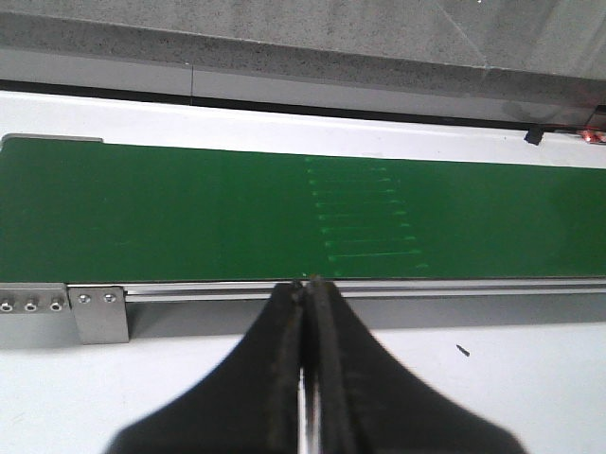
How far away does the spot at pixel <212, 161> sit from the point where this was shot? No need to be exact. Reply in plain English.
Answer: Looking through the camera, the spot at pixel <212, 161> is about 42 centimeters away.
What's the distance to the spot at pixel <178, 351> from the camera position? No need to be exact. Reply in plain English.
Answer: The spot at pixel <178, 351> appears at a camera distance of 35 centimeters.
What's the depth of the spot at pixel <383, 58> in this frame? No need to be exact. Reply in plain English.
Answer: From where the picture was taken, the spot at pixel <383, 58> is about 57 centimeters away.
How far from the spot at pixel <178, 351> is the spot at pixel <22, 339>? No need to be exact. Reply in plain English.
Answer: A straight line from the spot at pixel <22, 339> to the spot at pixel <178, 351> would be 11 centimeters long.
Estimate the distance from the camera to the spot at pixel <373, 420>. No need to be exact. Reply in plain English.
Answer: The spot at pixel <373, 420> sits 6 centimeters from the camera.
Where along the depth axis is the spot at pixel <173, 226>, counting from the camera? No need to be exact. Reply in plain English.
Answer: The spot at pixel <173, 226> has a depth from the camera of 35 centimeters.
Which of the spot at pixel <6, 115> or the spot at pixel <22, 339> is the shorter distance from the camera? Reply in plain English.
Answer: Of the spot at pixel <6, 115> and the spot at pixel <22, 339>, the one in front from the camera's view is the spot at pixel <22, 339>.
